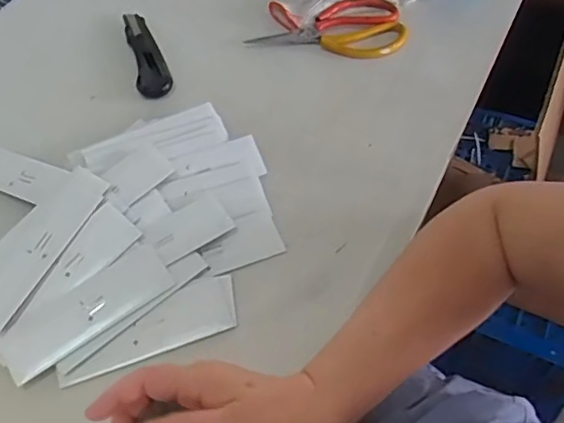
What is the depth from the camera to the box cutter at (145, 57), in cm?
66.6
